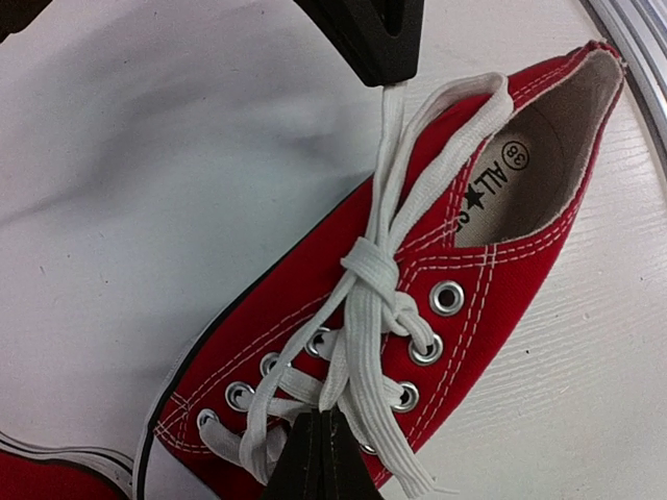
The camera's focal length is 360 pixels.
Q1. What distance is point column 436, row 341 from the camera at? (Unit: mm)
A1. 92mm

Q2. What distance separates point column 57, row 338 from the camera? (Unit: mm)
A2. 152mm

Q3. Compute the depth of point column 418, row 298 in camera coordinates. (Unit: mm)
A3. 93mm

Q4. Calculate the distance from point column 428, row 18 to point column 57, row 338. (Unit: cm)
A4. 27.2cm

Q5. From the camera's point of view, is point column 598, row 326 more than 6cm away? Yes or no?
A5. Yes

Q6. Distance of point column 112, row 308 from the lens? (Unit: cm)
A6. 15.2cm

